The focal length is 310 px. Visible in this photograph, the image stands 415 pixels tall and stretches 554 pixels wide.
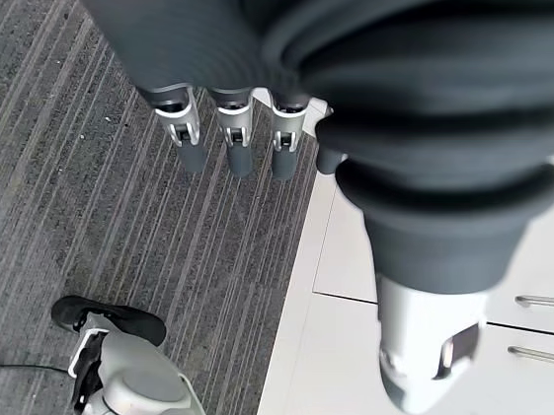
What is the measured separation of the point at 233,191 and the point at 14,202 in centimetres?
39.0

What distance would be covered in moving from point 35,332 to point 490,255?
65.5 centimetres

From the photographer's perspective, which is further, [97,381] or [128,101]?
[128,101]

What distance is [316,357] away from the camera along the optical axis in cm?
60.1

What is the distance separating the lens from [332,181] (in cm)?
79.8

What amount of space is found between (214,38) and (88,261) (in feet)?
1.97

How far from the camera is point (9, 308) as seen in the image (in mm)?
484

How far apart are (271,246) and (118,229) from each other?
33.6 cm

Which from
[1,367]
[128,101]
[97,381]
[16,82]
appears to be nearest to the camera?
[97,381]

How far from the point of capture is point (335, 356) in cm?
56.4

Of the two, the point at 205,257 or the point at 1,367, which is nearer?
the point at 1,367

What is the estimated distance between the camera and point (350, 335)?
557 millimetres

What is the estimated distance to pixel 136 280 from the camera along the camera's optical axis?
1.928 feet

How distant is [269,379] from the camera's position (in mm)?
692

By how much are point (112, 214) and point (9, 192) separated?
14.9cm

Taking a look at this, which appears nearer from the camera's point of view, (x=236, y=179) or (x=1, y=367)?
(x=1, y=367)

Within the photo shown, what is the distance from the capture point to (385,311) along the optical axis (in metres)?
0.06

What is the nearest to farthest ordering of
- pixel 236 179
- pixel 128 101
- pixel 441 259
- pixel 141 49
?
pixel 441 259
pixel 141 49
pixel 128 101
pixel 236 179

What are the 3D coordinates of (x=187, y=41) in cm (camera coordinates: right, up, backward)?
(-1.9, 3.5, -7.0)

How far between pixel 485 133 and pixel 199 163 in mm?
146

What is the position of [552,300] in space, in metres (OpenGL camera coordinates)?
(0.309, -0.104, -0.323)

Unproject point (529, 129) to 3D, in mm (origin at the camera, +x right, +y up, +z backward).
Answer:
(34, 10, -40)

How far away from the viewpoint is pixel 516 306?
362 millimetres
